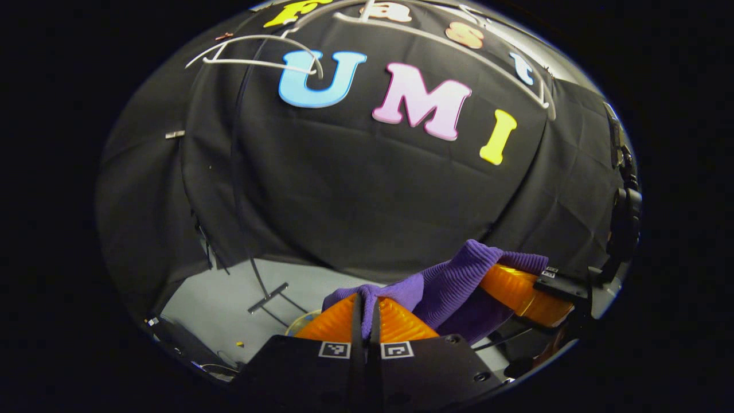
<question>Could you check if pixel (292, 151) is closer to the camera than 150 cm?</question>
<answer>yes</answer>
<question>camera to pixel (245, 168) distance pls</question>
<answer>~65.4 cm</answer>
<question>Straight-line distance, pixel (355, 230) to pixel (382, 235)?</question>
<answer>~12.8 cm</answer>
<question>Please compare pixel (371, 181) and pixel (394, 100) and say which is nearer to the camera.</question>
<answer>pixel (394, 100)</answer>
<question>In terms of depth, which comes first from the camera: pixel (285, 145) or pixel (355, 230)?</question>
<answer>pixel (285, 145)</answer>
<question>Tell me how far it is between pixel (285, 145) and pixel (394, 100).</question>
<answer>~44.7 cm</answer>
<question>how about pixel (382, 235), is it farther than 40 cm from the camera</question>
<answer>yes</answer>
